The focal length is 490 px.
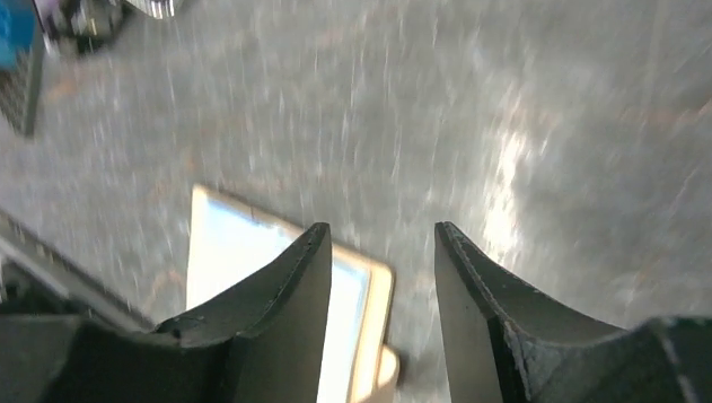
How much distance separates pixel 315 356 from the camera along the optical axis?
0.364ft

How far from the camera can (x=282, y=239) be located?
0.278 meters

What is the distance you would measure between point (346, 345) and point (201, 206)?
0.459ft

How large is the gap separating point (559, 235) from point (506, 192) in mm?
26

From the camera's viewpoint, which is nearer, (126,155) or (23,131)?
(126,155)

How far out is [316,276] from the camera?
11.2 centimetres

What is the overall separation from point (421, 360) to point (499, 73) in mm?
137

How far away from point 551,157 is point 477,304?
4.62 inches

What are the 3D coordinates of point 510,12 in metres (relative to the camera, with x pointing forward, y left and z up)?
(0.183, -0.060, 0.074)

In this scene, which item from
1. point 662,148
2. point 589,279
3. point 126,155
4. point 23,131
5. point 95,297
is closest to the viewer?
point 662,148

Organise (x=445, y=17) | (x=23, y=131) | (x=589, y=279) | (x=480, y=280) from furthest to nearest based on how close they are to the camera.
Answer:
(x=23, y=131) → (x=445, y=17) → (x=589, y=279) → (x=480, y=280)

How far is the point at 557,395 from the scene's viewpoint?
50 mm

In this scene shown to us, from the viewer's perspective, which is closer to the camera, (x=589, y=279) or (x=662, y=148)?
(x=662, y=148)

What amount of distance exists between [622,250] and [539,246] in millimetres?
30

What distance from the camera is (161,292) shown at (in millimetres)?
381

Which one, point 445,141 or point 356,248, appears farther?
point 356,248

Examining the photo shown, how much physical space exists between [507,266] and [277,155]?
143mm

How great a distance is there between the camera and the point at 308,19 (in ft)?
0.818

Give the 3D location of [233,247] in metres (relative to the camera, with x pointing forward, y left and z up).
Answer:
(0.308, 0.075, -0.028)

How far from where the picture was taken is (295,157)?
0.270 metres

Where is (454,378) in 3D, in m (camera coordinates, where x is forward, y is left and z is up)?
(0.104, -0.021, -0.037)

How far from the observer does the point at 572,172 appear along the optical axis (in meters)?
0.177

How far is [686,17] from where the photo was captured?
14.7cm
